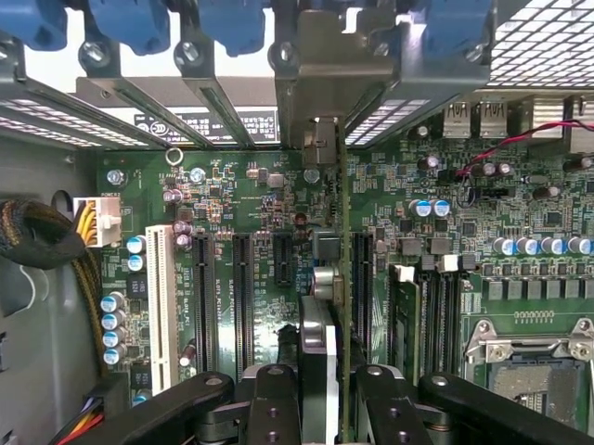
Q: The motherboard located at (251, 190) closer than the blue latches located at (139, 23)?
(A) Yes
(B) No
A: (B) No
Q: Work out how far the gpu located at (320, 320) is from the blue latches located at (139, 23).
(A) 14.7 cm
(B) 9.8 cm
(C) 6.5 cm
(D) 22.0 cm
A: (B) 9.8 cm
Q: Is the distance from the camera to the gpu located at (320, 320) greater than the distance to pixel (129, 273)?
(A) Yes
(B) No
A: (B) No
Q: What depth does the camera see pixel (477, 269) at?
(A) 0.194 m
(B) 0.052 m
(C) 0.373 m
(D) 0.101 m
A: (A) 0.194 m
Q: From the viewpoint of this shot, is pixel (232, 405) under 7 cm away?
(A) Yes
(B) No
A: (B) No
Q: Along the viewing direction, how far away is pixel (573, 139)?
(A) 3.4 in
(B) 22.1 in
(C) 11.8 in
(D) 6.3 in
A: (D) 6.3 in
